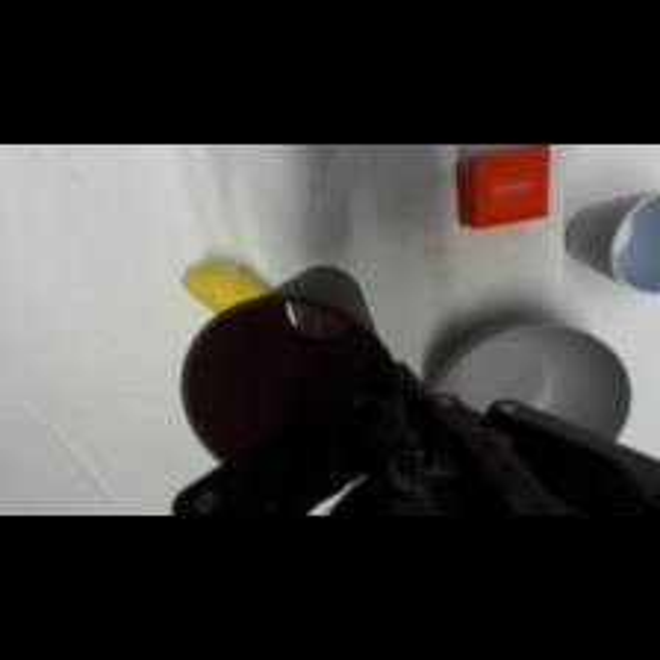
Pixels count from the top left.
Operator: Camera distance of the bowl seen at (x=537, y=381), in inches? Just the number.
Robot: 15.3
Operator: I'm checking: the surface at (x=148, y=284) further than 30 in from the camera?
Robot: No
Operator: distance camera the surface at (x=169, y=343)
Use inches. Just the number.
Robot: 15.9
Operator: Would the surface at (x=260, y=290) be more than 6 in from the camera in this shot?
Robot: Yes
Operator: Depth reading at the surface at (x=469, y=402), in inches? Just the number.
Robot: 15.8
